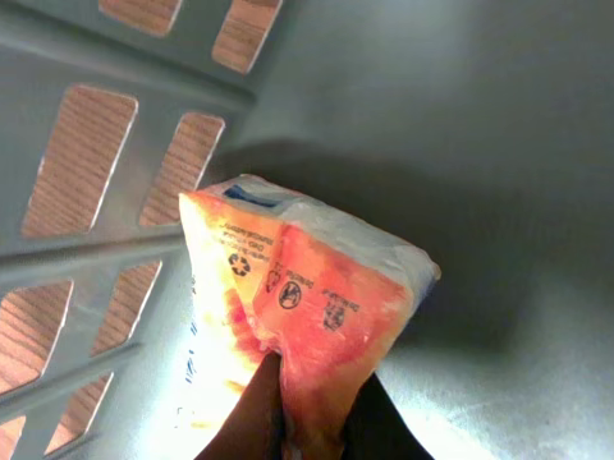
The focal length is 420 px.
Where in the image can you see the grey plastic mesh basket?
[35,249]

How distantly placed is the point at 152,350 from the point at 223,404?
46mm

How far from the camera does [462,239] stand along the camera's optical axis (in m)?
0.100

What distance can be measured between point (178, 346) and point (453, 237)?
8.7 centimetres

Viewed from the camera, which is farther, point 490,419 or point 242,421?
point 490,419

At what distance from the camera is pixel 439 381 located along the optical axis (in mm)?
106

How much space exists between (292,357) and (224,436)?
0.024 m

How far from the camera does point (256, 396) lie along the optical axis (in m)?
0.071

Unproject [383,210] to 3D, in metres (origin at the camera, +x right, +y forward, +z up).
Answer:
(0.019, 0.106, 0.005)

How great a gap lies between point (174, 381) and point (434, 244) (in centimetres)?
8.9

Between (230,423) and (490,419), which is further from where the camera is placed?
(490,419)

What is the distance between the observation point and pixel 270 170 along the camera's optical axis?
0.374 feet

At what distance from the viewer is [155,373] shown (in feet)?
0.430

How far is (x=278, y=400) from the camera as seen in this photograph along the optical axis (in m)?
0.073

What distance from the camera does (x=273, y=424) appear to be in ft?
0.214

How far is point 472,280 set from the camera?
10.0 centimetres

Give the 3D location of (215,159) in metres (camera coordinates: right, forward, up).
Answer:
(-0.026, 0.119, 0.020)
